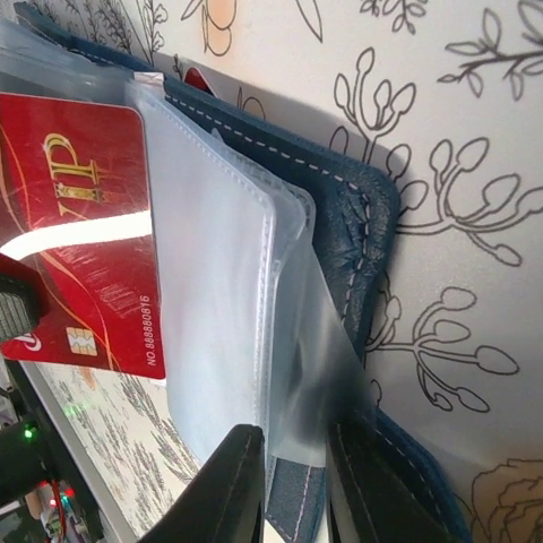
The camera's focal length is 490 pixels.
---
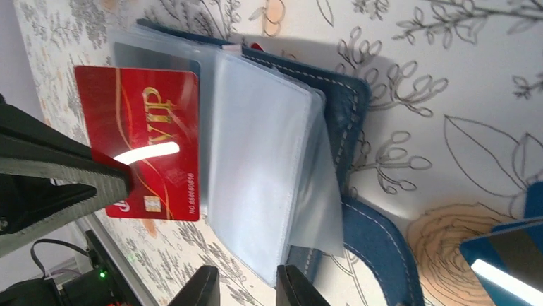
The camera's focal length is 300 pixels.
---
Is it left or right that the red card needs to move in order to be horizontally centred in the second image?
Right.
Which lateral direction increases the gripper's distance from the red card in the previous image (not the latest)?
Right.
